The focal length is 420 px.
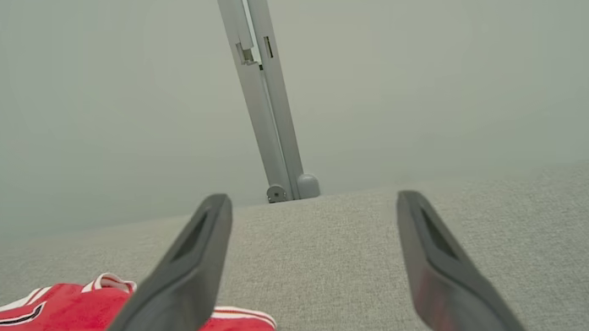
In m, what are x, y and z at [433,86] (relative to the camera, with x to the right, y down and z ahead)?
(0.228, -0.130, 0.684)

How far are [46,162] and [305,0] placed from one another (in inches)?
22.43

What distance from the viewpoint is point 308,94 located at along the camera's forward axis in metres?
0.710

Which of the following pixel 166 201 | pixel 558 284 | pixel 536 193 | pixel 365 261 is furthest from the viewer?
pixel 166 201

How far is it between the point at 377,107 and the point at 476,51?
17.6 centimetres

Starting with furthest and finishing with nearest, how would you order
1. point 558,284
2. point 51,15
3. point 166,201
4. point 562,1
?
point 166,201, point 51,15, point 562,1, point 558,284

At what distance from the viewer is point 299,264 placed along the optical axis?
34.4 cm

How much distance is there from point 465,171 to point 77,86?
0.698m

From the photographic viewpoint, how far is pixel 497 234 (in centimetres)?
33.2

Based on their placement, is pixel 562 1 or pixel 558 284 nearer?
pixel 558 284

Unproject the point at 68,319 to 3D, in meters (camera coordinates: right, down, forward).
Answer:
(-0.142, 0.097, 0.258)

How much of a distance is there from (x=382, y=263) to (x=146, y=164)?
57.6 centimetres

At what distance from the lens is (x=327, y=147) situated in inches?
29.49

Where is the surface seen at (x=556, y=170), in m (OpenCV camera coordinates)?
(0.264, 0.006, 0.415)

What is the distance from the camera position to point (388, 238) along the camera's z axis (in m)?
0.353

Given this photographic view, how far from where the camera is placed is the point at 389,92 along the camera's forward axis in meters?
0.695

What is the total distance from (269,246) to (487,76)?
493 mm

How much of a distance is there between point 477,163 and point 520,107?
0.381ft

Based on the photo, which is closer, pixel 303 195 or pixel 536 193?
pixel 536 193

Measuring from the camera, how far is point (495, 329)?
0.231ft

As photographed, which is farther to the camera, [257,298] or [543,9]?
[543,9]

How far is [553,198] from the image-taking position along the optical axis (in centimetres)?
36.6

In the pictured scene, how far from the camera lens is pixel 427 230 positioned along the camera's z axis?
94 mm
